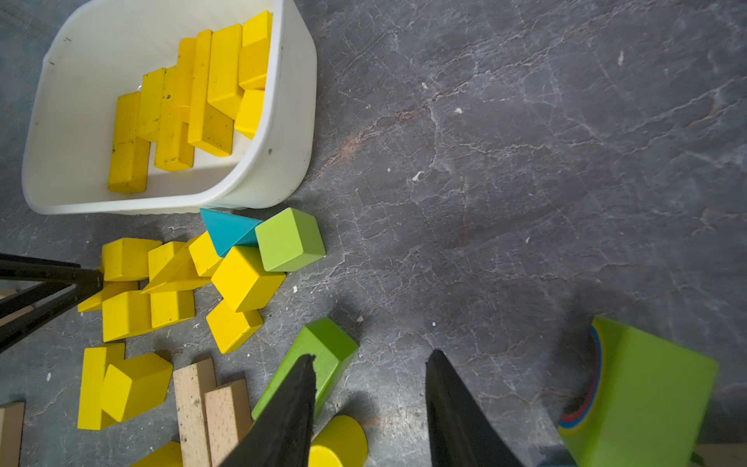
Ranked by vertical place in the image, with rank 1 nearest the top edge, which of the green bar or the yellow cylinder at column 339, row 440 has the higher-numbered rank? the yellow cylinder
If I stand where the camera is, which way do I move my hand to go from the yellow cylinder at column 339, row 440 to the green toy, right or left? right
Moving straight at a fixed speed, which of the green cube at column 289, row 238 or the green toy would take the camera more seconds to touch? the green cube
Sweeping across the image from its right edge, which of the green toy or the teal triangle would the gripper draw level with first? the green toy
Suppose a light puff of air blows the teal triangle slightly toward the camera's left. Do the teal triangle and the yellow cylinder at column 339, row 440 end up further apart or closer together? further apart
Which of the green toy or the green cube at column 289, row 238 has the larger y coordinate if y increases downward in the image? the green toy
